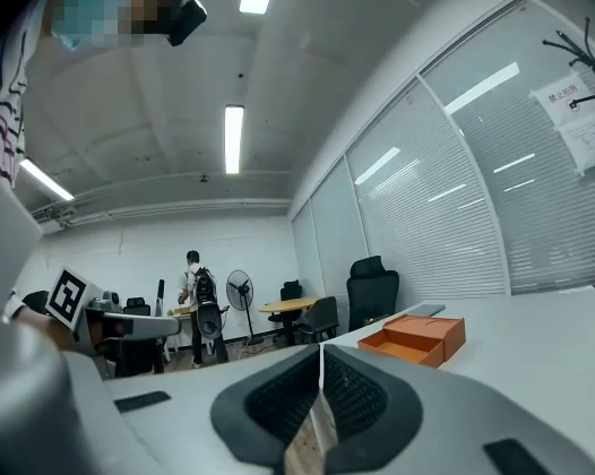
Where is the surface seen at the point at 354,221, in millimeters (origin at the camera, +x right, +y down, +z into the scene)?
(607, -184, 1768)

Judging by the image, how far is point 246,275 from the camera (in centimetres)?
332.5

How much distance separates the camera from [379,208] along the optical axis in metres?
1.43

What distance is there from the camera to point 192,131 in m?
2.66

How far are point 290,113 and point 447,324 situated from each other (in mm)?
3315

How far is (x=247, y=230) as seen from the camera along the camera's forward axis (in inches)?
144.55

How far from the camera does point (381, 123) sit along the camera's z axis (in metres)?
1.32

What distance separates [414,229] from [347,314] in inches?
52.97

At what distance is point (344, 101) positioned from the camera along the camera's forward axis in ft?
5.92

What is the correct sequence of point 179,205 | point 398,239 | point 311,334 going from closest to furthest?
1. point 398,239
2. point 311,334
3. point 179,205

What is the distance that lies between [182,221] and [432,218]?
4.17 meters

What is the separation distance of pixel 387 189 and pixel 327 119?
1.58 metres

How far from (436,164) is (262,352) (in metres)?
3.14

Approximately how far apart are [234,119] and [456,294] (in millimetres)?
2594

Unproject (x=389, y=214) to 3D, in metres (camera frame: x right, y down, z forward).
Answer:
(0.771, -0.211, 1.319)

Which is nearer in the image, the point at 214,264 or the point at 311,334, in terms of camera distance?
the point at 311,334

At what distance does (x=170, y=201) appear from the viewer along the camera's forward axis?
336.2cm

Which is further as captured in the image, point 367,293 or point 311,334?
point 311,334

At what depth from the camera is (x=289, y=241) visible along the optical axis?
3.80 m

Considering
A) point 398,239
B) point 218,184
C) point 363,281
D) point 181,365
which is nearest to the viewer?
point 398,239

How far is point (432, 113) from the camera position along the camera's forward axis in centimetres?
86.0

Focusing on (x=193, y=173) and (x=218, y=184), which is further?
(x=218, y=184)

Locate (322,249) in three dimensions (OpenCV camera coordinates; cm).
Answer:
(37.0, 17.2, 247.1)
